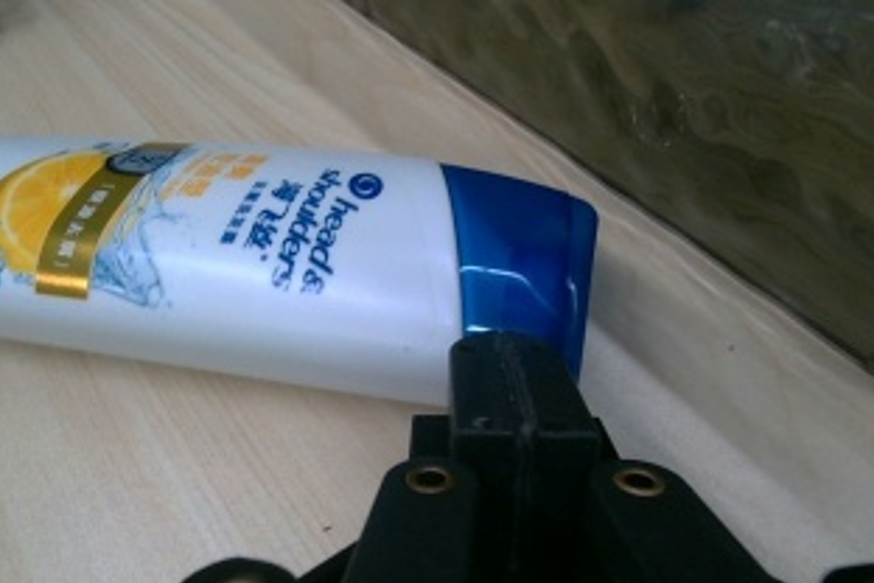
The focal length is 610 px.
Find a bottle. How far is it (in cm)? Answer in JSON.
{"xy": [197, 259], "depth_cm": 12.1}
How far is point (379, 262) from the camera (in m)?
0.117
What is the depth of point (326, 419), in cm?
13.8
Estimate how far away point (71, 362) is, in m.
0.155
